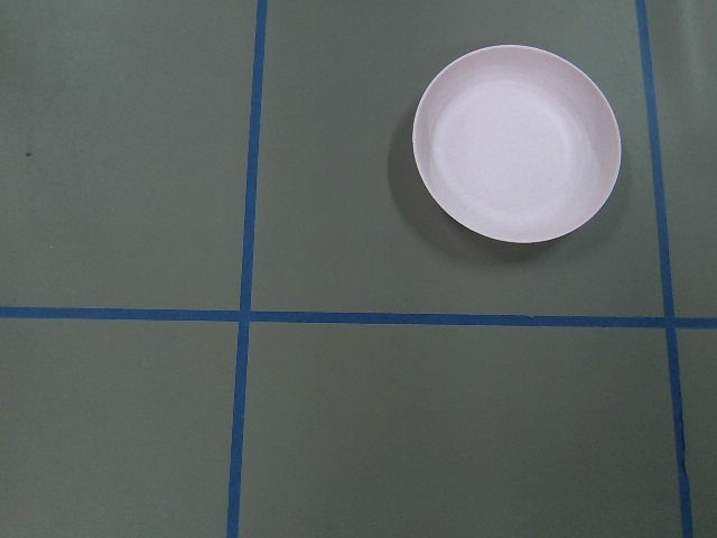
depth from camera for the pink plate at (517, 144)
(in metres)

Roughly 0.516 metres.

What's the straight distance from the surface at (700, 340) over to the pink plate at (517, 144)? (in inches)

Roughly 10.1 inches.

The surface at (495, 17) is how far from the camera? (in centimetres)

Roughly 54.6 centimetres.

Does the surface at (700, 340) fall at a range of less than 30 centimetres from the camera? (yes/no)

No.

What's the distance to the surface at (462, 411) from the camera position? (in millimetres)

Roughly 475 millimetres.

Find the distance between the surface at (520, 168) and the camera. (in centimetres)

Roughly 51.2 centimetres.

